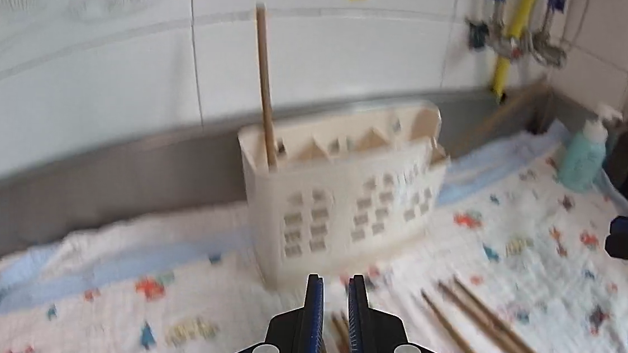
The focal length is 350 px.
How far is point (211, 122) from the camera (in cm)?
34.3
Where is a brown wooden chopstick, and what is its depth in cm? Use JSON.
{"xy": [503, 327], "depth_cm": 29.4}
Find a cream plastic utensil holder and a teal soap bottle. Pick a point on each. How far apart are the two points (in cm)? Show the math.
Cream plastic utensil holder: at (351, 191), depth ≈ 27.2 cm
Teal soap bottle: at (586, 151), depth ≈ 45.7 cm
Gap across the image ≈ 41.2 cm
Depth gap = 45.7 − 27.2 = 18.5 cm
Distance = √(gap across the image² + depth gap²) = √(41.2² + 18.5²) = 45.2 cm
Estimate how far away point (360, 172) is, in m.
0.26
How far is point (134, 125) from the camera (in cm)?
31.1
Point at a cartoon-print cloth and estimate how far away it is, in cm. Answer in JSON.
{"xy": [561, 302], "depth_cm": 31.7}
